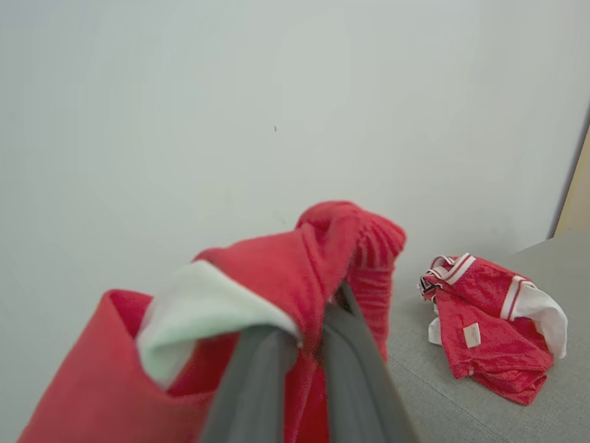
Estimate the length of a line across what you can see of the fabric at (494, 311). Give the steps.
Physical size: about 14.5 cm
Opposite edges: (467, 375), (512, 272)
Apparent size = sqrt((512 - 467)^2 + (375 - 272)^2) = 112 px
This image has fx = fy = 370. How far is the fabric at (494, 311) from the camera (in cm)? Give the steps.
Distance = focal length * physical size / apparent size = 370 * 14.5 / 112 = 47.9 cm
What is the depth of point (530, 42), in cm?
99.5
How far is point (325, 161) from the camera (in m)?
0.72
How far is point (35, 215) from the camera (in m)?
0.47
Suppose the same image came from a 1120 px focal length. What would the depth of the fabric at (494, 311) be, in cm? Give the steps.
Distance = focal length * physical size / apparent size = 1120 * 14.5 / 112 = 145.0 cm
